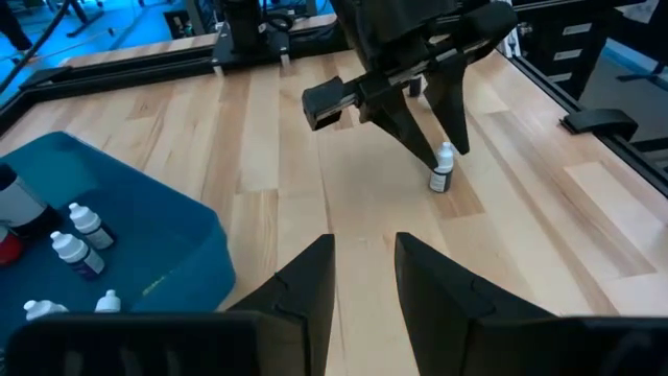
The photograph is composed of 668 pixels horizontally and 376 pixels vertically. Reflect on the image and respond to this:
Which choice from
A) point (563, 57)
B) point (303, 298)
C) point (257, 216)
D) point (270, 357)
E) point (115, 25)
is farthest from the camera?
point (115, 25)

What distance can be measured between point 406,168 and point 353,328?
0.167 metres

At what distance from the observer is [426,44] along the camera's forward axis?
0.270 meters

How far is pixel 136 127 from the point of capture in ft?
1.479

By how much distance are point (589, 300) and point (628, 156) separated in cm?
17.0

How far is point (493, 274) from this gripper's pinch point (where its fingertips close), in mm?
176

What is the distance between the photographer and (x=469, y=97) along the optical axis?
41.1 cm

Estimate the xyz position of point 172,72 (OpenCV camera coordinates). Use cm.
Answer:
(-26.4, -19.1, 54.1)

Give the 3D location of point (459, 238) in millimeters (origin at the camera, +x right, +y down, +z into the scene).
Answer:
(99, 38, 270)

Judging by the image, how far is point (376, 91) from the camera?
26.3 centimetres

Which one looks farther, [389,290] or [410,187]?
[410,187]

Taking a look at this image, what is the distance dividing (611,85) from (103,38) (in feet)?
13.717

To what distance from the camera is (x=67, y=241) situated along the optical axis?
0.259 meters

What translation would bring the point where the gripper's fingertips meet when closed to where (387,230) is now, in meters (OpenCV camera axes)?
(0.033, 0.014, 0.175)

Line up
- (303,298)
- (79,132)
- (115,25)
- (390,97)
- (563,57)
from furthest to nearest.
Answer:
(115,25) > (563,57) > (79,132) > (390,97) > (303,298)

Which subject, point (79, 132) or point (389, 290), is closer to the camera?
point (389, 290)

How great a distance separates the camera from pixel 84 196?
0.362 metres

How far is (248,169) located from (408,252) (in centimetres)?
29.7

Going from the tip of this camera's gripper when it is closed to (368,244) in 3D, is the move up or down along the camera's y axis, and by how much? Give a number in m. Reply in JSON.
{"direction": "down", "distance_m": 0.025}

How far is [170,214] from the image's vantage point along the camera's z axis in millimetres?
279

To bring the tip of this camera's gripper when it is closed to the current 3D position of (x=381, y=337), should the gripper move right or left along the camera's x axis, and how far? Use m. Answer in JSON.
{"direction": "right", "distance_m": 0.020}

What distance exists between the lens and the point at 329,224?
0.297 metres

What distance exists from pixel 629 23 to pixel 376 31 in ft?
9.153

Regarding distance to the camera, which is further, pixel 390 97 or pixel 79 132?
pixel 79 132

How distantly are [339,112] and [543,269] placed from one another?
0.660 ft

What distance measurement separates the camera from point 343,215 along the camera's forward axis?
30.1 cm

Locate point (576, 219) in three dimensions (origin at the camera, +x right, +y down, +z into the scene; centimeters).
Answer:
(19.3, 2.3, 26.8)
